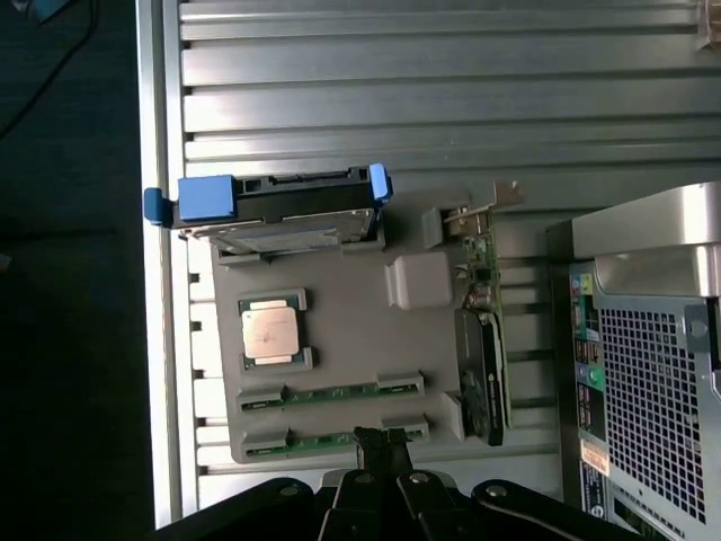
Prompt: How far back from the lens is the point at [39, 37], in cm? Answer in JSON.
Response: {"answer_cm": 125.3}

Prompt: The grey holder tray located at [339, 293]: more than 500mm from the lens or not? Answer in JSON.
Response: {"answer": false}

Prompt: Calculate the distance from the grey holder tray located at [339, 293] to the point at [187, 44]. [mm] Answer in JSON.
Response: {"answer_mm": 254}

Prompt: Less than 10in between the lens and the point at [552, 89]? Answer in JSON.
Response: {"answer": false}

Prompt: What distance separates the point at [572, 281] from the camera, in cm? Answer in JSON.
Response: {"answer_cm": 35.4}

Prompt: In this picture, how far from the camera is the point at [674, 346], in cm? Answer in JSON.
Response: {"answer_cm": 24.7}

